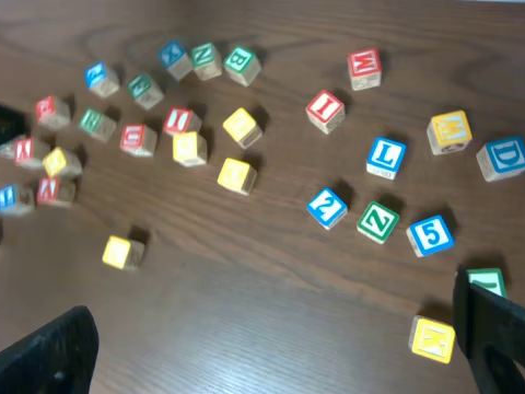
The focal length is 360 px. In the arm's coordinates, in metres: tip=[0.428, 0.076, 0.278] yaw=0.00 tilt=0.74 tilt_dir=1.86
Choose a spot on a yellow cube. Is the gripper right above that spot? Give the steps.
Yellow cube: at (431, 343)
Where the gripper would land: (334, 304)
Offset right in the image ≈ 0.083 m
Offset up in the image ≈ -0.031 m
Image right, in the arm's axes = (cos(yaw), sin(yaw)) = (cos(0.00), sin(0.00)) = (1.000, 0.000)
Image up, in the arm's axes = (-sin(yaw), cos(yaw)) = (0.000, 1.000)
Move = offset right × image right + offset up × image up = 0.083 × (1.000, 0.000) + (-0.031) × (0.000, 1.000) = (0.083, -0.031) m
New position = tip + move = (0.428, 0.076) + (0.083, -0.031) = (0.511, 0.045) m
Length of the move = √(0.083² + (-0.031)²) = 0.089 m
Lined up (within 0.02 m)? 0.089 ≥ 0.02, so no
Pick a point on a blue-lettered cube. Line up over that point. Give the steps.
Blue-lettered cube: at (428, 233)
Where the gripper would land: (334, 304)
Offset right in the image ≈ 0.089 m
Offset up in the image ≈ 0.063 m
Image right, in the arm's axes = (cos(yaw), sin(yaw)) = (cos(0.00), sin(0.00)) = (1.000, 0.000)
Image up, in the arm's axes = (-sin(yaw), cos(yaw)) = (0.000, 1.000)
Move = offset right × image right + offset up × image up = 0.089 × (1.000, 0.000) + 0.063 × (0.000, 1.000) = (0.089, 0.063) m
New position = tip + move = (0.428, 0.076) + (0.089, 0.063) = (0.517, 0.139) m
Length of the move = √(0.089² + 0.063²) = 0.109 m
Lined up before the move (within 0.02 m)? 0.109 ≥ 0.02, so no
